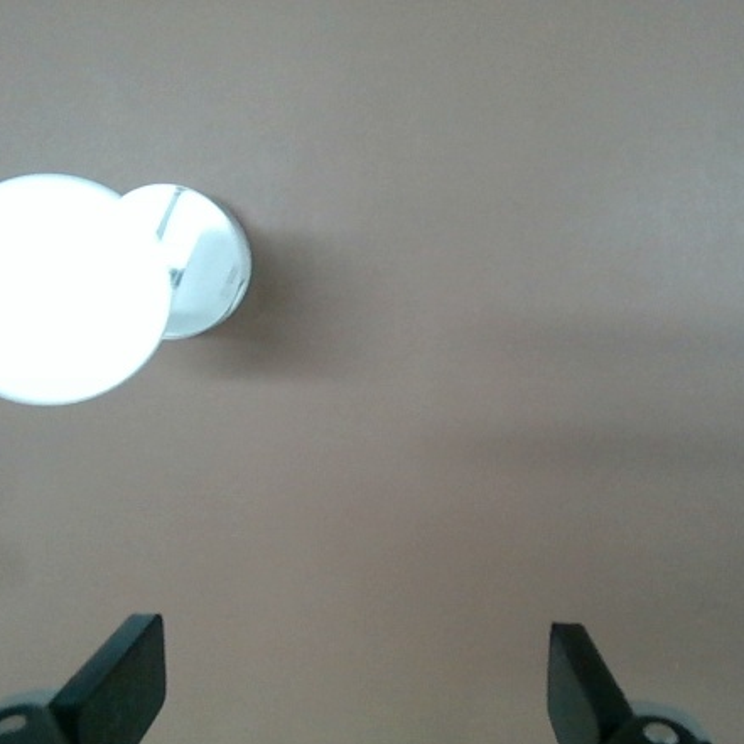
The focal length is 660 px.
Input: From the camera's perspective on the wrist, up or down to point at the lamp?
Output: up
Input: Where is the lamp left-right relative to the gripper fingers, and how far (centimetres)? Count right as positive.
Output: -16.1
